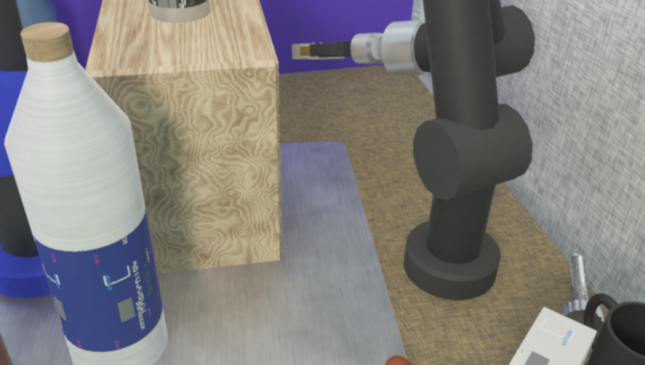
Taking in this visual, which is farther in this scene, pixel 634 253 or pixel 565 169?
pixel 565 169

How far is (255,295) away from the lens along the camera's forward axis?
66.1 centimetres

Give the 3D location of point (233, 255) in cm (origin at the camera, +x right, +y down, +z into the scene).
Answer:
(-9.6, 7.8, 68.8)

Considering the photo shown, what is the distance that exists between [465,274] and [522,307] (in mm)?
72

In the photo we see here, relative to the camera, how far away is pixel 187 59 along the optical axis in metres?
0.578

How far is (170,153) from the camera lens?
23.70 inches

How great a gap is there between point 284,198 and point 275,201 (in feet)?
0.456

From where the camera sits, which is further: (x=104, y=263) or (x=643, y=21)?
(x=643, y=21)

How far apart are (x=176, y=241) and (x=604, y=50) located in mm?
538

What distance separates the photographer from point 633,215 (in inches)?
29.10

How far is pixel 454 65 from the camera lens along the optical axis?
56.6 cm

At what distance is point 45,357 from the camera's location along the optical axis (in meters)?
0.591

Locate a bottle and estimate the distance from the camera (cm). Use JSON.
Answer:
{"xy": [85, 206], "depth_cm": 46.0}

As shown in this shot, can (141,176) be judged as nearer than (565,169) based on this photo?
Yes

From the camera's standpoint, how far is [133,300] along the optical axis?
1.745 ft

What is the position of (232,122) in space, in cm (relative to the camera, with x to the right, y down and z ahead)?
(-8.4, -5.6, 59.5)

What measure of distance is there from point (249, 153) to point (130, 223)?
6.18 inches

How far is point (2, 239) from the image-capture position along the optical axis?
642 millimetres
